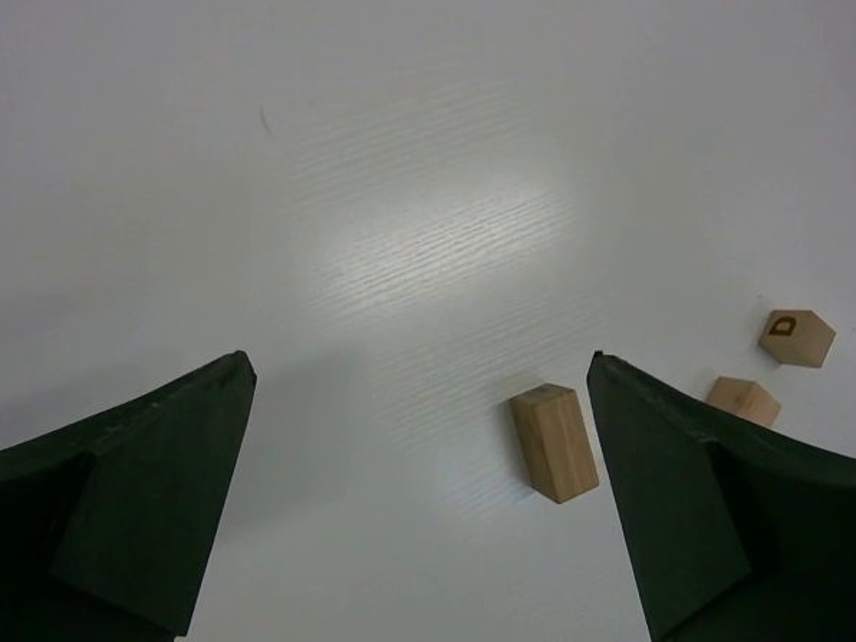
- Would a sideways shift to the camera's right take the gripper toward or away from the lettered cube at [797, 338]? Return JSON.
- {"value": "toward"}
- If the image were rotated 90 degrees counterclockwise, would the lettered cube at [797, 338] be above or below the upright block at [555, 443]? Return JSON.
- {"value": "above"}
